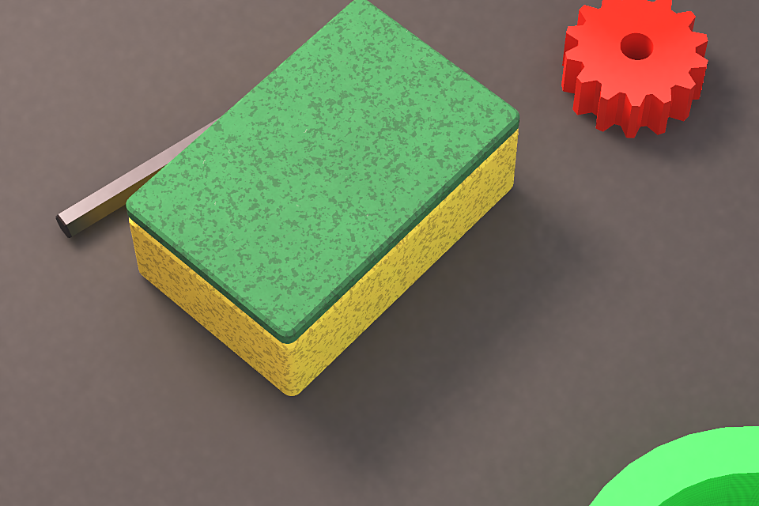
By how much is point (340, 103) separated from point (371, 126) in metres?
0.01

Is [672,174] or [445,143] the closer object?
[445,143]

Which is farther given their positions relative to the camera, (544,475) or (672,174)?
(672,174)

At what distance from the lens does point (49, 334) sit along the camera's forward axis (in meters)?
0.59

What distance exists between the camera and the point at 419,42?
0.59 metres

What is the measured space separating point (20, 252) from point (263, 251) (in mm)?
82

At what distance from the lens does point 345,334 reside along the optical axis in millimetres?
579

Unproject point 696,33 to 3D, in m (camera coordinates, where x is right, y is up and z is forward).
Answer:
(0.091, 0.063, 0.620)

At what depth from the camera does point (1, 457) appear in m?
0.57

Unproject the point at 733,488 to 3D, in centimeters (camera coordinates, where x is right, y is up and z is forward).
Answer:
(9.0, -6.0, 55.0)

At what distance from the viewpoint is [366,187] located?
57.0 cm

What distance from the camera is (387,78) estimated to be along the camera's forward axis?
588 mm

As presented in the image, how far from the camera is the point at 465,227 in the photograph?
23.65 inches

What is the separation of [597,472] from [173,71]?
0.17 m

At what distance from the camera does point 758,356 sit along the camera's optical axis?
586 mm

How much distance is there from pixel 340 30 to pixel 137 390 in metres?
0.11
